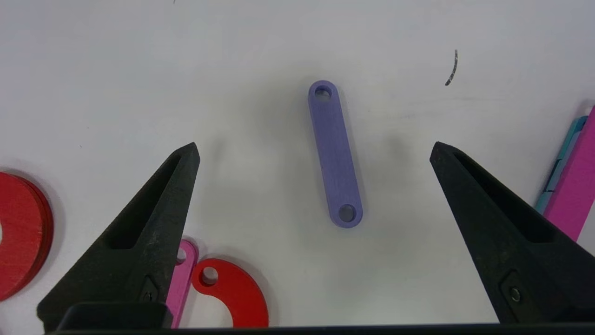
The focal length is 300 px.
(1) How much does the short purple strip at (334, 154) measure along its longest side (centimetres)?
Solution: It measures roughly 8.8 centimetres.
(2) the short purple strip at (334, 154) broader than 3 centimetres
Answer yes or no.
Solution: No
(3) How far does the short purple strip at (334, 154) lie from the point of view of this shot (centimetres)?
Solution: Somewhere near 17.3 centimetres.
